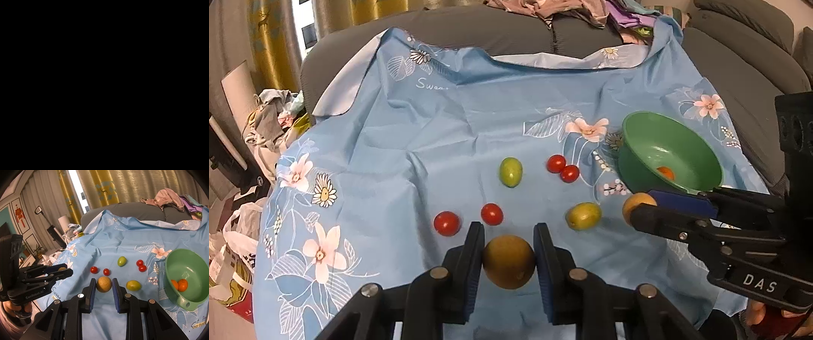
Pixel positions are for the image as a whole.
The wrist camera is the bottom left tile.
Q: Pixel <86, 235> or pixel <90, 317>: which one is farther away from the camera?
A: pixel <86, 235>
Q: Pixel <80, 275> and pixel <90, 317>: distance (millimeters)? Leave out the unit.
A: 171
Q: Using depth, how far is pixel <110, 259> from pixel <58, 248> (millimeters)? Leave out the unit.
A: 1746
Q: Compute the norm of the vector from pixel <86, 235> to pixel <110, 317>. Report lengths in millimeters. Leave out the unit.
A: 632
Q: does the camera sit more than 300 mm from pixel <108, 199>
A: Yes.
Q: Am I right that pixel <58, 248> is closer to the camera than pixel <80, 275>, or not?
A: No.
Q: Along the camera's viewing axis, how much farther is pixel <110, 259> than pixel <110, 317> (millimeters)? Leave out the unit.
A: 199
